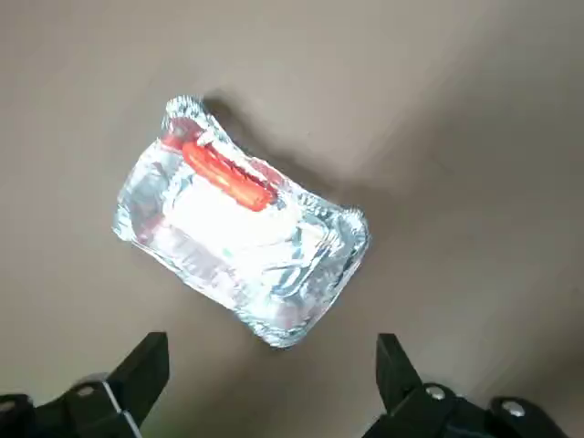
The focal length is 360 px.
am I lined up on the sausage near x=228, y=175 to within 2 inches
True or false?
false
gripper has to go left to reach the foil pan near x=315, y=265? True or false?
false
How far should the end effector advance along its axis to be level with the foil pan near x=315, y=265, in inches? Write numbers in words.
eight inches
